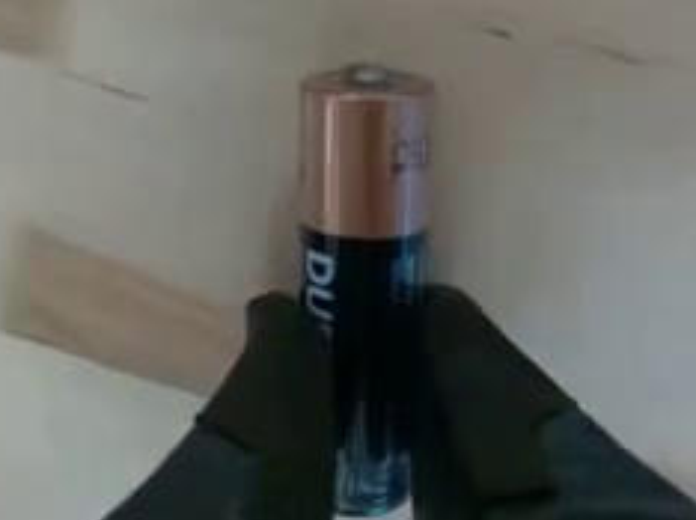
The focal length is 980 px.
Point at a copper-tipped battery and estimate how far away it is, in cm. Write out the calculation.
Pixel: (361, 102)
Edges: (367, 63), (367, 515)
Size in the image = 515 - 63 = 452 px
Physical size ≈ 4.4 cm
Distance from the camera = focal length × physical size / size in the image = 980 × 4.4 / 452 = 9.5 cm
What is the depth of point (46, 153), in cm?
10.9
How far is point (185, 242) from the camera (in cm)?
11.1
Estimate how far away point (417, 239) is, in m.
0.10
